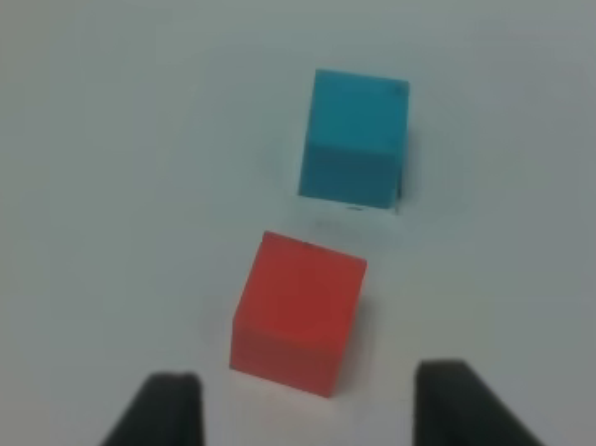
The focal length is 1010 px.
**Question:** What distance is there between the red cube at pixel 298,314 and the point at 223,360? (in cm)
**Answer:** 4.3 centimeters

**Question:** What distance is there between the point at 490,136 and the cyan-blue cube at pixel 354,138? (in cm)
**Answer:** 9.0 centimeters

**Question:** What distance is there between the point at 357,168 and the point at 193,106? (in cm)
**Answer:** 9.0 centimeters

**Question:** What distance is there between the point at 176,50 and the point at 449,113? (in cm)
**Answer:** 13.3 centimeters

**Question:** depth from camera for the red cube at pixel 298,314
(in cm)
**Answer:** 36.5 centimeters

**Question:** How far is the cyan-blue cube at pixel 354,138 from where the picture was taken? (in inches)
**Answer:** 16.1 inches

